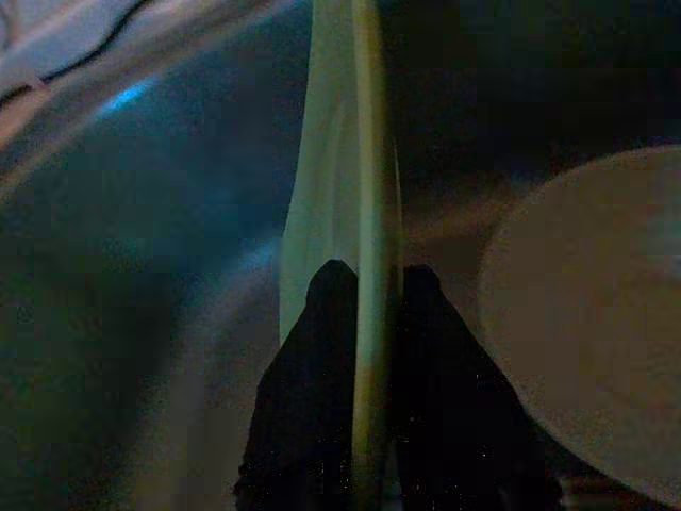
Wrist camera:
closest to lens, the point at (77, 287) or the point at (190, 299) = the point at (77, 287)
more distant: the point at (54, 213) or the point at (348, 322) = the point at (54, 213)
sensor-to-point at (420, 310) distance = 7.3 centimeters
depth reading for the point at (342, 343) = 6.7 centimeters
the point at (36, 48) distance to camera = 33.7 centimeters
